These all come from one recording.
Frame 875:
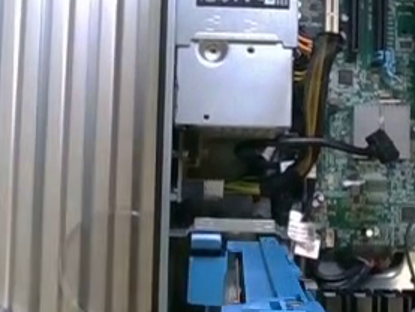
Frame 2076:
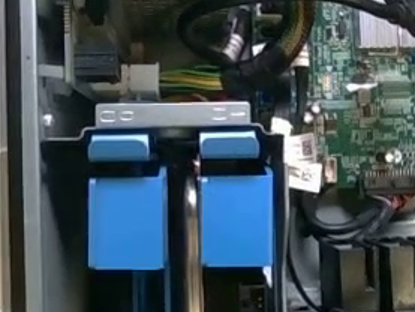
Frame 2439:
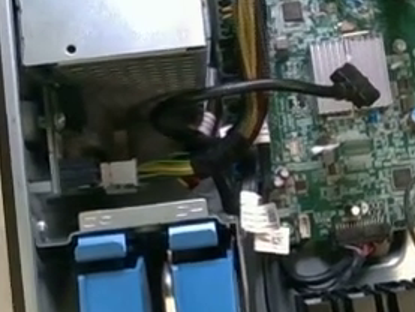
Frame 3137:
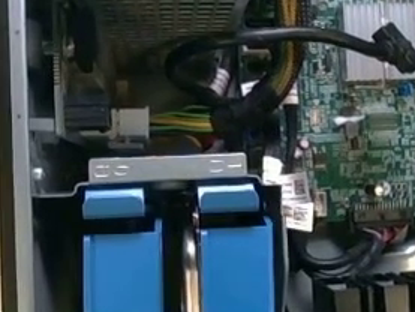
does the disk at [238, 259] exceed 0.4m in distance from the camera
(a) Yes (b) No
b
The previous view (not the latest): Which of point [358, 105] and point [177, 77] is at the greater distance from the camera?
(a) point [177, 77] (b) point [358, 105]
b
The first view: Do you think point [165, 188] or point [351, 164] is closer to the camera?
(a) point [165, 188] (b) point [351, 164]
a
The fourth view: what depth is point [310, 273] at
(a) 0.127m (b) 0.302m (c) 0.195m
b
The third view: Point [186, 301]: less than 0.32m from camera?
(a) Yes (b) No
a
